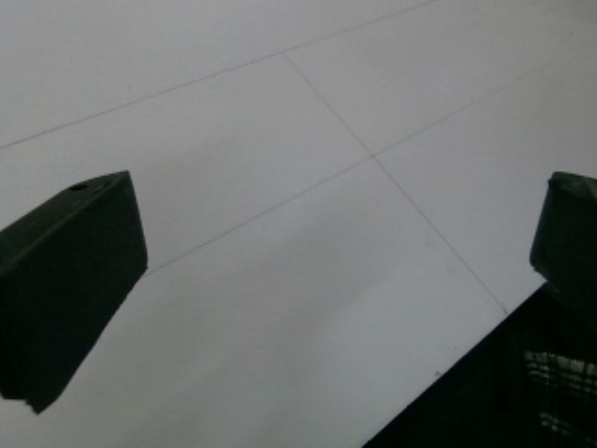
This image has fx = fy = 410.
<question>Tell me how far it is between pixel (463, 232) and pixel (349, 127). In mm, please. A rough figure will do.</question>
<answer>The distance is about 86 mm.</answer>
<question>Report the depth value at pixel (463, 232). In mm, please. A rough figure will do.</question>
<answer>Roughly 211 mm from the viewpoint.</answer>
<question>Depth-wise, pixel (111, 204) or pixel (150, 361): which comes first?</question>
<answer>Pixel (111, 204), it seems.</answer>
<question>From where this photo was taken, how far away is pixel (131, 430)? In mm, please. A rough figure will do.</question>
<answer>146 mm or so.</answer>
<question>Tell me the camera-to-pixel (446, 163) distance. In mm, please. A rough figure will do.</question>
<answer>The camera is 232 mm from pixel (446, 163).</answer>
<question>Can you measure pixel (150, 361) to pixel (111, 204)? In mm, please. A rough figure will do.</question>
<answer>101 mm</answer>
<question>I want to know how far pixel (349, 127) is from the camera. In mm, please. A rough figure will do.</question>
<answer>Pixel (349, 127) sits about 233 mm away.</answer>
